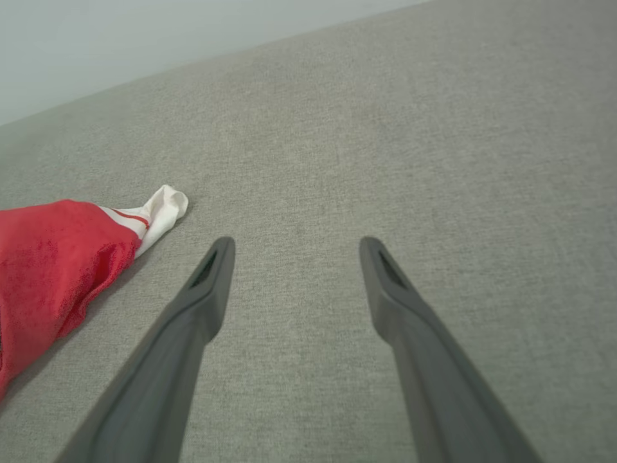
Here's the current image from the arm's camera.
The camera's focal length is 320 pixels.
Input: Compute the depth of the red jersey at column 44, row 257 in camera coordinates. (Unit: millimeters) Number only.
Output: 191
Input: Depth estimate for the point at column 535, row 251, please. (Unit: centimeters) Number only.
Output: 17.3
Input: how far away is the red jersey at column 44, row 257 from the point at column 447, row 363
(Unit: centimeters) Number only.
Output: 23.5
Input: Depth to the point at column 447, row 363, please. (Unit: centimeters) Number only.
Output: 6.7
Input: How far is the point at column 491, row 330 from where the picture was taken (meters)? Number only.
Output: 0.160
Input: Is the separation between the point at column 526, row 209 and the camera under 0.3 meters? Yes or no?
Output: Yes
